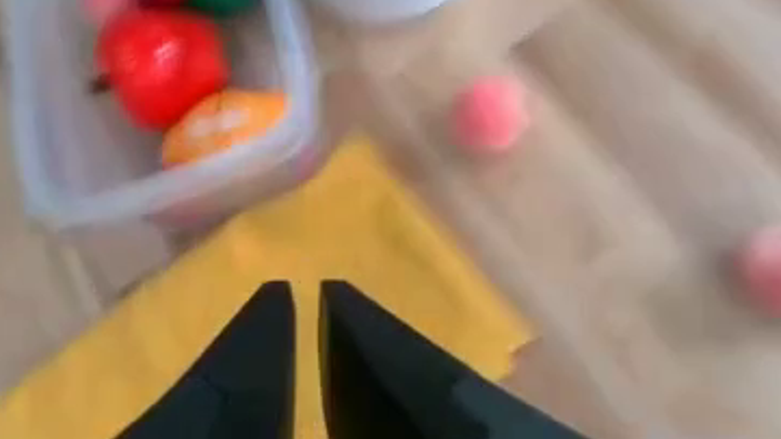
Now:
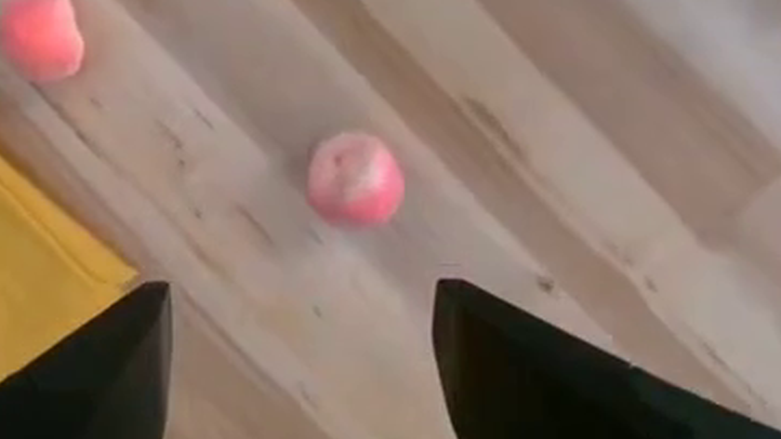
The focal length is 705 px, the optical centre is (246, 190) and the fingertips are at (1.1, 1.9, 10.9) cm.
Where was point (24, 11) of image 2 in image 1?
[474, 97]
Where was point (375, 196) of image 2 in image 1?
out of view
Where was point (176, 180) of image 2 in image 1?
[584, 256]
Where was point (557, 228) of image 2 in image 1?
out of view
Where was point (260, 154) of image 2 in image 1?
[678, 243]
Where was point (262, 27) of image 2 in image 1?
[693, 134]
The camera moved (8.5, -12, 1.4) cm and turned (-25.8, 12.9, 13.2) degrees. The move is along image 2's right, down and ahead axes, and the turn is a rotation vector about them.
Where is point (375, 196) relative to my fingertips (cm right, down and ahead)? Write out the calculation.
Same point in image 1: out of view, so can't triangulate
Estimated depth: about 22.3 cm
Right of the camera = (x - centre x) * depth / focal length = (375 - 246) * 22.3 / 705 = 4.1 cm
Down from the camera = (y - centre y) * depth / focal length = (196 - 190) * 22.3 / 705 = 0.2 cm
From the fingertips = (right, down, depth) - fingertips = (4.1, 0.2, 22.3) - (1.1, 1.9, 10.9) = (3.0, -1.7, 11.4) cm
If I closed now, would that point be between the fingertips? no
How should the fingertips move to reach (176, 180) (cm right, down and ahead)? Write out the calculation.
Same point in image 1: (584, 256)
Lens distortion: small
Corrected for the turn = (584, 256) rotated by (25.8, -12.9, -13.2) degrees = (392, -127)
Shift in y = -127 - 180 = -307 px
Pixels from centre = -127 - 190 = -317 px
Depth = (focal length * move down - pixels from centre * move ahead) / shift = (705 * (-12) - (-317) * 1.4) / (-307) = (-8460 - (-443.8)) / (-307) = -8016.2 / (-307) = 26.1 cm
Right of the camera = (x - centre x) * depth / focal length = (176 - 246) * 26.1 / 705 = -2.6 cm
Down from the camera = (y - centre y) * depth / focal length = (180 - 190) * 26.1 / 705 = -0.4 cm
From the fingertips = (right, down, depth) - fingertips = (-2.6, -0.4, 26.1) - (1.1, 1.9, 10.9) = (-3.7, -2.3, 15.2) cm
If I closed now, would that point be between the fingertips? no
